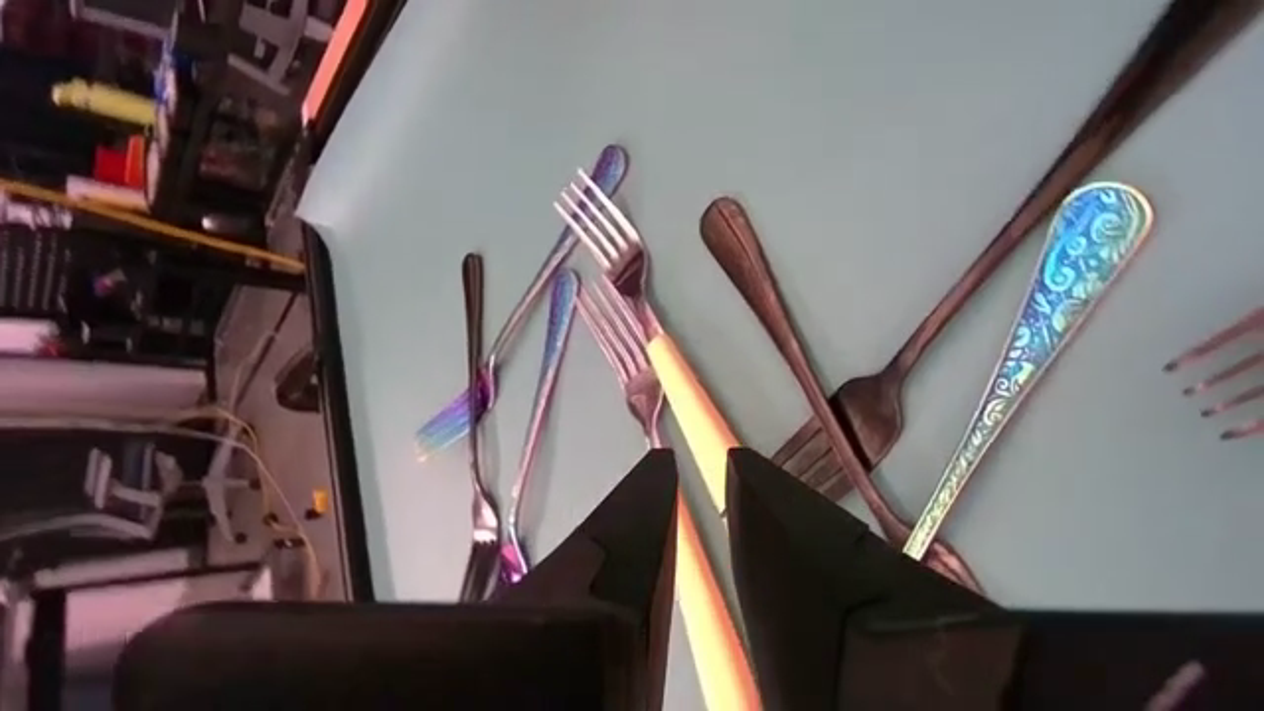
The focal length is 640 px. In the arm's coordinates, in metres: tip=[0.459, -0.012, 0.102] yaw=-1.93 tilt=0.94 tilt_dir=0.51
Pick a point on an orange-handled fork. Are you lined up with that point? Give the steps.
Orange-handled fork: at (684, 392)
Where the gripper would land, going straight down: (943, 479)
Error right in the image ≈ -0.088 m
Error up in the image ≈ 0.034 m
Image right, in the arm's axes = (cos(yaw), sin(yaw)) = (cos(-1.93), sin(-1.93)) = (-0.352, -0.936)
Image up, in the arm's axes = (-sin(yaw), cos(yaw)) = (0.936, -0.352)
Move = error right · image right + error up · image up = -0.088 · (-0.352, -0.936) + 0.034 · (0.936, -0.352) = (0.063, 0.070) m
New position = tip + move = (0.459, -0.012) + (0.063, 0.070) = (0.522, 0.058) m
Length of the move = √(0.063² + 0.070²) = 0.094 m
Lined up (within 0.02 m)? 0.094 ≥ 0.02, so no
